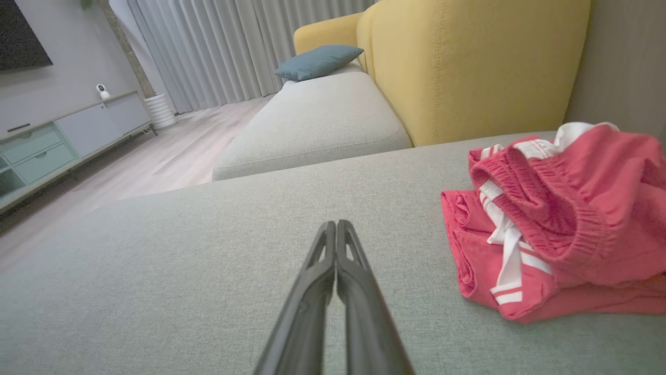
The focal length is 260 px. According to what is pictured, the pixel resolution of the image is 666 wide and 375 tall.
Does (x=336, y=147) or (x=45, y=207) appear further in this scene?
(x=45, y=207)

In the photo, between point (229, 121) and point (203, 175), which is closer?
point (203, 175)

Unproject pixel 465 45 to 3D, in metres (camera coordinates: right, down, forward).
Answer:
(0.243, -0.300, 0.463)

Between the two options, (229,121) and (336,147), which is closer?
(336,147)

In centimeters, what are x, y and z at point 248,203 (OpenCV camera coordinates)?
(-12.9, -0.7, 38.9)

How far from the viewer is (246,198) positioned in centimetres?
41.2

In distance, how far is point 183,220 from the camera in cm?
39.5

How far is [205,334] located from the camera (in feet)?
0.747

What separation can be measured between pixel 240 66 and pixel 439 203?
3.886 m

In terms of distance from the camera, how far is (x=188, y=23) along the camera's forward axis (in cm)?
313.7

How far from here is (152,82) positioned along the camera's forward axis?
318.7 centimetres

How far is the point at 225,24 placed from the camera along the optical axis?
3141mm

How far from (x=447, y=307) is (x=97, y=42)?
389.1 centimetres

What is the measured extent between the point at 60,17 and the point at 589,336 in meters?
3.831

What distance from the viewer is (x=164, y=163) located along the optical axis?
6.352 feet

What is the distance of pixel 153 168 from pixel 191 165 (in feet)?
1.196

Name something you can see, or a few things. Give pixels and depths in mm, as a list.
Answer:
- yellow backrest [468,63]: 479 mm
- blue pillow [319,60]: 1573 mm

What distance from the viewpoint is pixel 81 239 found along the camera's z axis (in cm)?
42.8
